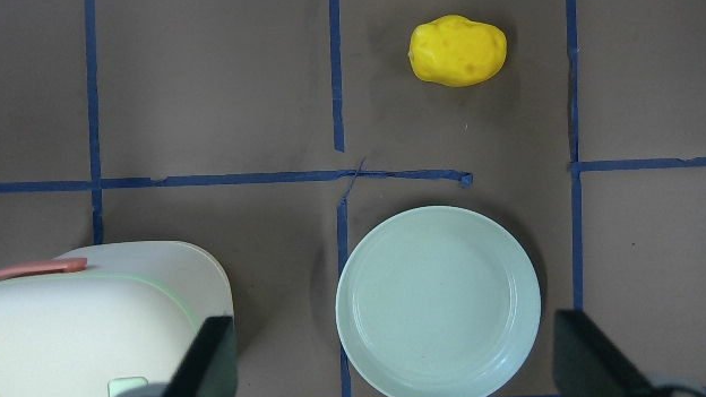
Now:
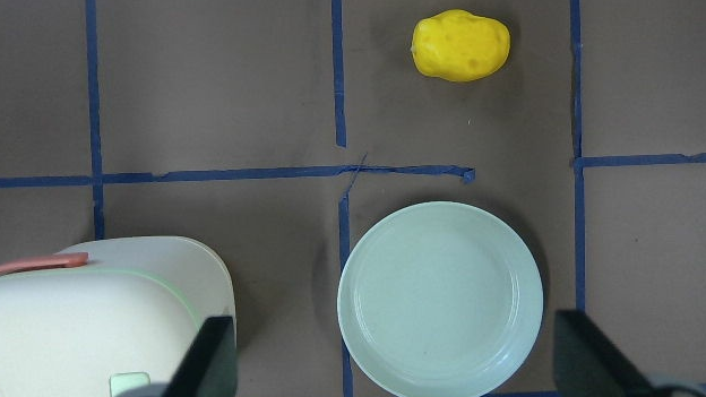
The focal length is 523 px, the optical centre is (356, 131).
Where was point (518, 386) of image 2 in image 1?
[516, 389]
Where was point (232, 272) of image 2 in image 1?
[230, 276]
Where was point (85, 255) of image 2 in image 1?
[84, 260]
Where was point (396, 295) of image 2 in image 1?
[394, 300]
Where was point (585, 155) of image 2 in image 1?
[582, 160]
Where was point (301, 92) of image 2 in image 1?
[299, 97]
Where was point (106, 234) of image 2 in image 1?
[105, 239]
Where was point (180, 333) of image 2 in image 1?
[178, 336]
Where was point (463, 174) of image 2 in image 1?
[460, 179]
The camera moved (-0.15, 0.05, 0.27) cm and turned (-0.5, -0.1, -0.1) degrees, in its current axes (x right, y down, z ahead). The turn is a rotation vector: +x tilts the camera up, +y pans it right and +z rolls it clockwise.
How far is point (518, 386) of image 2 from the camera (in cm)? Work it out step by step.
In image 1: (516, 389)
Lens distortion: small
Without the rotation = (516, 389) rotated by (0.5, 0.1, 0.1) degrees = (516, 384)
Parallax in x = 516 − 518 = -2 px, too small to triangulate
Depth by eye ≈ 53.7 cm
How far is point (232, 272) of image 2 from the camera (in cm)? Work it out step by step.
In image 1: (230, 276)
Lens distortion: small
Without the rotation = (230, 276) rotated by (0.5, 0.1, 0.1) degrees = (231, 271)
Parallax in x = 231 − 232 = -1 px, too small to triangulate
Depth by eye ≈ 53.0 cm
